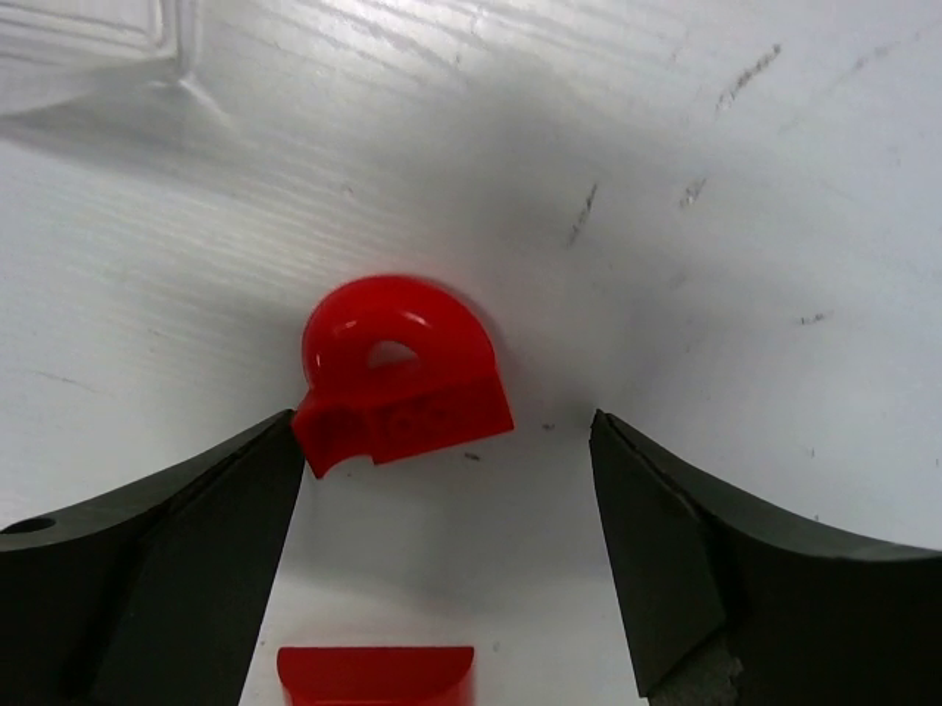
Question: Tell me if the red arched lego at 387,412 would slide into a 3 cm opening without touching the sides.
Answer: no

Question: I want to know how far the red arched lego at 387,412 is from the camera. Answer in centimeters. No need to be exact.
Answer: 13

